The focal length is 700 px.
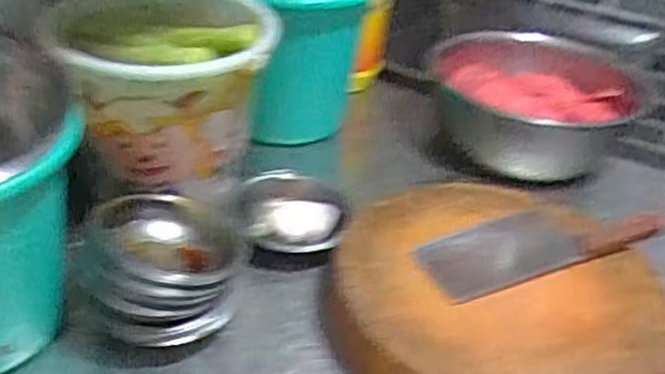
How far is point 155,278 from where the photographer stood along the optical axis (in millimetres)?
659

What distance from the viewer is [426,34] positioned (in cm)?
168.9

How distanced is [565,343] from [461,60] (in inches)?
21.92

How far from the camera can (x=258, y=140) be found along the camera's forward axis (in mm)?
1072

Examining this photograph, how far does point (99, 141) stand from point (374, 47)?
0.567 meters

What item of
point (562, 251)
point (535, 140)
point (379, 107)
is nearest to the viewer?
point (562, 251)

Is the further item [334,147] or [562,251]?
[334,147]

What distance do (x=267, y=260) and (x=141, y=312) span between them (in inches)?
8.21

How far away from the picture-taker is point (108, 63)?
0.727 meters

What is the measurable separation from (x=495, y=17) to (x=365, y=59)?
58.5cm

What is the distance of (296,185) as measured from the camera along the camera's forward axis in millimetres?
970

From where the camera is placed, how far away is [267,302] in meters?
0.829

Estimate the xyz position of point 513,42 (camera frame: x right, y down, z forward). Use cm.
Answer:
(29.5, -23.8, 121.8)

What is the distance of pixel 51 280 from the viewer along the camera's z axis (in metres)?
0.647

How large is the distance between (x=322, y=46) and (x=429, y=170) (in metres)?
0.240

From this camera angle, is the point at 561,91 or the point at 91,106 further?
the point at 561,91

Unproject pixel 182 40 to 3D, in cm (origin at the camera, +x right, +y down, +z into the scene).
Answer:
(-18.8, -18.4, 87.4)

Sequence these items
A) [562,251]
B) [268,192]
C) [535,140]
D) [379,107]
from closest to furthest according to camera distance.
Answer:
[562,251] < [268,192] < [535,140] < [379,107]

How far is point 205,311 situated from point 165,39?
0.360m

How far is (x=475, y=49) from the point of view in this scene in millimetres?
1181

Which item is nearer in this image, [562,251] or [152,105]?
[152,105]

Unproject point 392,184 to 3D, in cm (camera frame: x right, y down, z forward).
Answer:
(8.6, -0.3, 105.3)

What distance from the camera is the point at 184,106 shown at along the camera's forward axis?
0.780m
